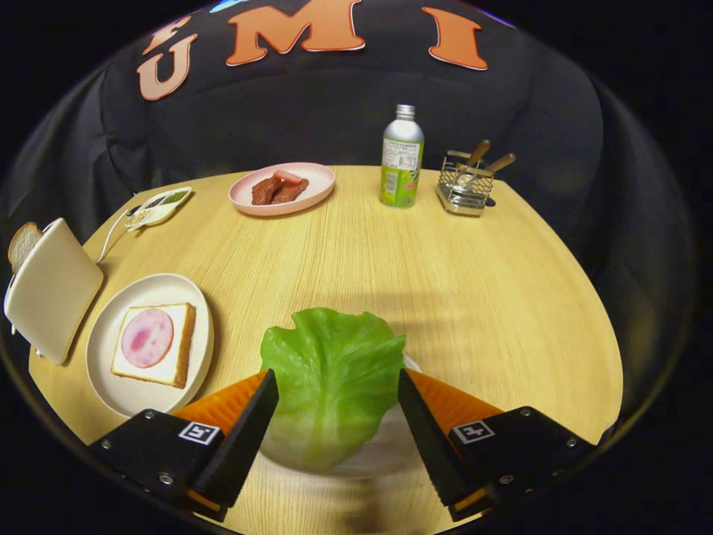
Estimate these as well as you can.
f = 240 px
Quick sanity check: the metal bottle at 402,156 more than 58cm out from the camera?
nope
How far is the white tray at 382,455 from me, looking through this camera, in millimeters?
It's about 124mm away.
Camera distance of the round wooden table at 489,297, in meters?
The round wooden table at 489,297 sits about 0.241m away.
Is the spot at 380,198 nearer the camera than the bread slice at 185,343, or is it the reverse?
That's the bread slice at 185,343.
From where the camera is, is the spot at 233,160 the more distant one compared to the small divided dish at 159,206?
yep
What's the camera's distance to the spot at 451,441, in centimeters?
6.1cm or so.
